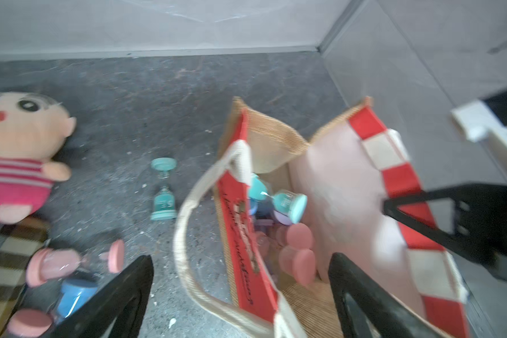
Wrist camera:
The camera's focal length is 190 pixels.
> How far is the pink hourglass at pixel x=47, y=267 beyond where the jaws currently end, along the gripper axis, in inches?
around 4.3 inches
> Looking down from my wrist, is the pink hourglass at pixel x=47, y=267 off to my left?
yes
